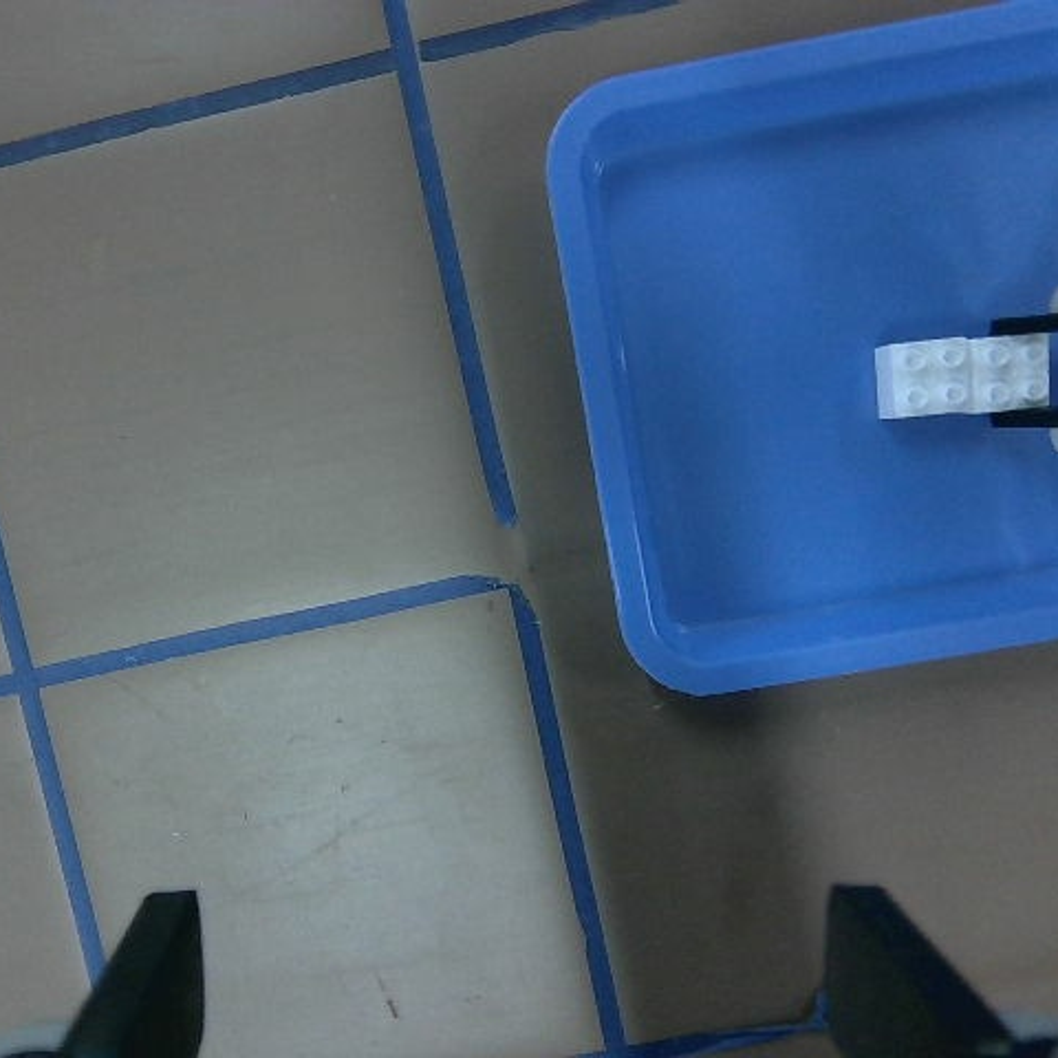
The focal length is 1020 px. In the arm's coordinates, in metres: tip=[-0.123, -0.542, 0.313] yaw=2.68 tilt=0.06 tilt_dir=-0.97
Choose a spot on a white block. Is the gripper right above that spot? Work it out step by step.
White block: at (970, 375)
Where the gripper would land: (502, 603)
Error right in the image ~ 0.201 m
Error up in the image ~ 0.101 m
Image right, in the arm's axes = (cos(yaw), sin(yaw)) = (cos(2.68), sin(2.68)) = (-0.895, 0.445)
Image up, in the arm's axes = (-sin(yaw), cos(yaw)) = (-0.445, -0.895)
Move = error right * image right + error up * image up = 0.201 * (-0.895, 0.445) + 0.101 * (-0.445, -0.895) = (-0.225, -0.001) m
Target = tip + move = (-0.123, -0.542) + (-0.225, -0.001) = (-0.348, -0.543) m
Distance to move = sqrt((-0.225)**2 + (-0.001)**2) = 0.225 m
Lined up (within 0.02 m)? 0.225 >= 0.02, so no
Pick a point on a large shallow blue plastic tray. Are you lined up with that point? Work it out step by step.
Large shallow blue plastic tray: at (783, 210)
Where the gripper would land: (502, 603)
Error right in the image ~ 0.126 m
Error up in the image ~ 0.177 m
Image right, in the arm's axes = (cos(yaw), sin(yaw)) = (cos(2.68), sin(2.68)) = (-0.895, 0.445)
Image up, in the arm's axes = (-sin(yaw), cos(yaw)) = (-0.445, -0.895)
Move = error right * image right + error up * image up = 0.126 * (-0.895, 0.445) + 0.177 * (-0.445, -0.895) = (-0.192, -0.102) m
Target = tip + move = (-0.123, -0.542) + (-0.192, -0.102) = (-0.315, -0.644) m
Distance to move = sqrt((-0.192)**2 + (-0.102)**2) = 0.217 m
Lined up (within 0.02 m)? 0.217 >= 0.02, so no
